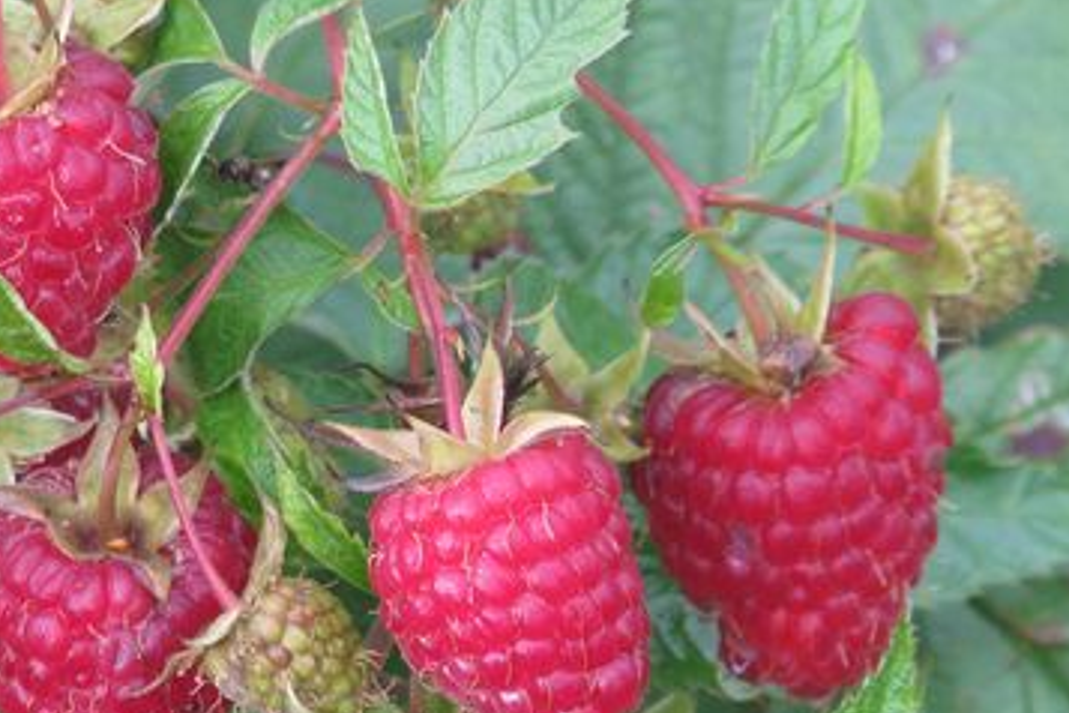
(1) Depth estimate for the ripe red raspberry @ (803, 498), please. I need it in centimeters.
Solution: 21.8 cm
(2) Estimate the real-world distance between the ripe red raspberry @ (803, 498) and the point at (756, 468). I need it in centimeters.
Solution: 0.3 cm
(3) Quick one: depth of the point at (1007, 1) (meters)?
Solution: 0.303 m
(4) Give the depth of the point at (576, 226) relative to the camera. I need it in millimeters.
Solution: 280 mm
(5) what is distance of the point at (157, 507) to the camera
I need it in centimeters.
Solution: 21.3 cm
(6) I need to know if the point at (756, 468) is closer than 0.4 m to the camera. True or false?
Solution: true
